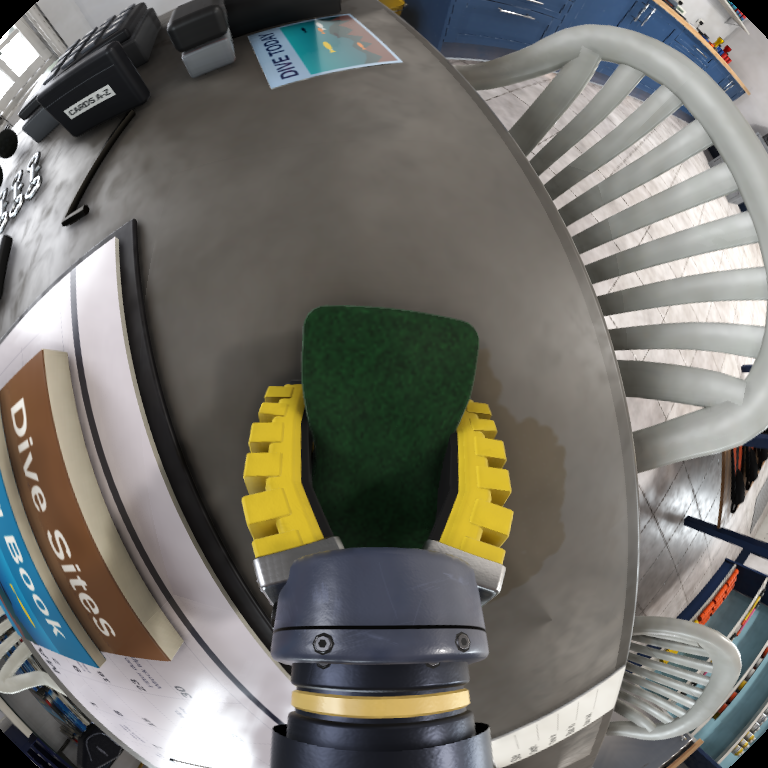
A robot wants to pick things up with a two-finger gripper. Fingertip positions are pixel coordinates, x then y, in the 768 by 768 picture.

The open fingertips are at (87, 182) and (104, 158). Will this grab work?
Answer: No

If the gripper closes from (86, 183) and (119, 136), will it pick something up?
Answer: No

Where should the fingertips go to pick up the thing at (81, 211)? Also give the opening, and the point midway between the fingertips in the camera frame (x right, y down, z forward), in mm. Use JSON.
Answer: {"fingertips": [[77, 176], [116, 164]], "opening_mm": 54, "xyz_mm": [-221, -164, 122]}

